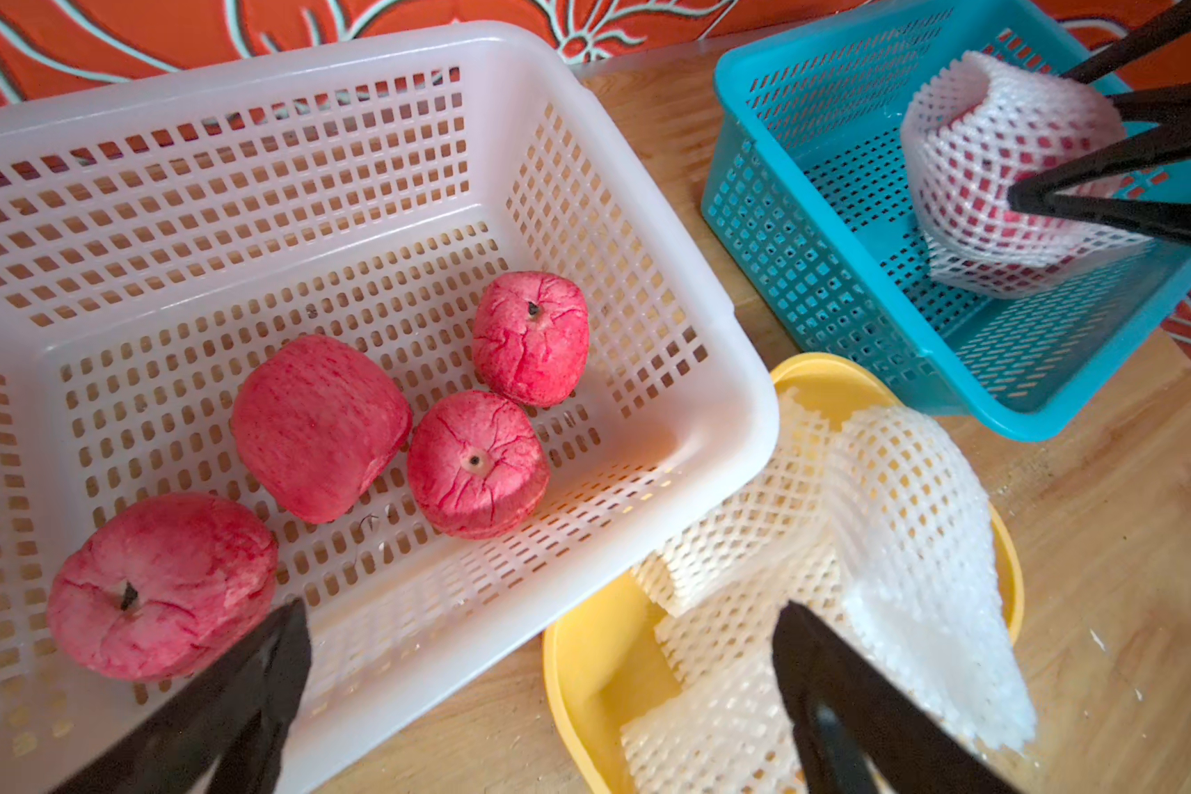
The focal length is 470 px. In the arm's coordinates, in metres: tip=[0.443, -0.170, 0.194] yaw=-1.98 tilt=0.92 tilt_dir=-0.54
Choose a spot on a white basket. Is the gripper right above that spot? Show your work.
White basket: pixel (721, 365)
Spot straight below the gripper: (507, 615)
Gap right in the image: about 0.097 m
Gap up in the image: about 0.095 m
Image right, in the arm's axes = (cos(yaw), sin(yaw)) = (cos(-1.98), sin(-1.98)) = (-0.398, -0.917)
Image up, in the arm's axes = (-sin(yaw), cos(yaw)) = (0.917, -0.398)
Move = gap right * image right + gap up * image up = 0.097 * (-0.398, -0.917) + 0.095 * (0.917, -0.398) = (0.049, -0.127) m
Target = tip + move = (0.443, -0.170) + (0.049, -0.127) = (0.492, -0.297) m
Length of the move = sqrt(0.049^2 + (-0.127)^2) = 0.136 m
Lined up (within 0.02 m)? 0.136 >= 0.02, so no
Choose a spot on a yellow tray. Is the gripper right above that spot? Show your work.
Yellow tray: pixel (595, 654)
Spot straight below the gripper: (507, 615)
Gap right in the image: about 0.058 m
Gap up in the image: about -0.021 m
Image right, in the arm's axes = (cos(yaw), sin(yaw)) = (cos(-1.98), sin(-1.98)) = (-0.398, -0.917)
Image up, in the arm's axes = (-sin(yaw), cos(yaw)) = (0.917, -0.398)
Move = gap right * image right + gap up * image up = 0.058 * (-0.398, -0.917) + (-0.021) * (0.917, -0.398) = (-0.042, -0.045) m
Target = tip + move = (0.443, -0.170) + (-0.042, -0.045) = (0.401, -0.215) m
Length of the move = sqrt((-0.042)^2 + (-0.045)^2) = 0.062 m
Lined up (within 0.02 m)? 0.062 >= 0.02, so no
